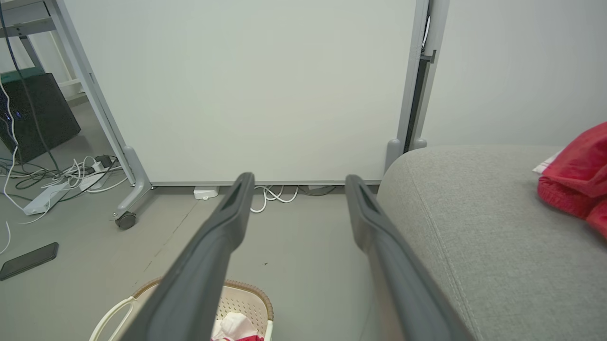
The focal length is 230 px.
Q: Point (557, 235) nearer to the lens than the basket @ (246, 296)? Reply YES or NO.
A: YES
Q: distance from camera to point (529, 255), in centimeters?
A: approximately 23.0 centimeters
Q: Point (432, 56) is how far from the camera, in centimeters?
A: approximately 60.9 centimeters
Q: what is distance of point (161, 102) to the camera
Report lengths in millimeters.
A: approximately 743 millimeters
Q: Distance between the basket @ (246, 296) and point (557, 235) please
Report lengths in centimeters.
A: approximately 47.9 centimeters
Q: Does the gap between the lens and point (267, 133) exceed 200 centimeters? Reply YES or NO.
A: NO
